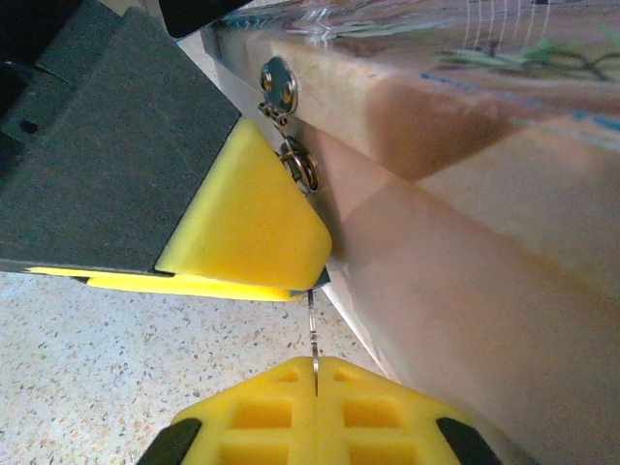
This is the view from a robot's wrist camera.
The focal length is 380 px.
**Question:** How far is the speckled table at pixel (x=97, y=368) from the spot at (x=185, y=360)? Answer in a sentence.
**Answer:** The vector from the speckled table at pixel (x=97, y=368) to the spot at (x=185, y=360) has a length of 2.3in.

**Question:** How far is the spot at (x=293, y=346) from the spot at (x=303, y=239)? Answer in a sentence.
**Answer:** The vector from the spot at (x=293, y=346) to the spot at (x=303, y=239) has a length of 4.6in.

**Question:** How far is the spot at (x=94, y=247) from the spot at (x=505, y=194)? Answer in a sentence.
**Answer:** The vector from the spot at (x=94, y=247) to the spot at (x=505, y=194) has a length of 2.7in.

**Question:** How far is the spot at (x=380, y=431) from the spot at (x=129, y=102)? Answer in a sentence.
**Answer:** The vector from the spot at (x=380, y=431) to the spot at (x=129, y=102) has a length of 3.0in.

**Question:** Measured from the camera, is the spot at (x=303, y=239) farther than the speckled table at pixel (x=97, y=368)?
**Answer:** no

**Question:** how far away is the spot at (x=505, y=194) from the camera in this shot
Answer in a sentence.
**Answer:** The estimated depth of the spot at (x=505, y=194) from the camera is 1.6in.

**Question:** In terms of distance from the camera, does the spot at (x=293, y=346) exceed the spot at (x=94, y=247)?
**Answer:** yes

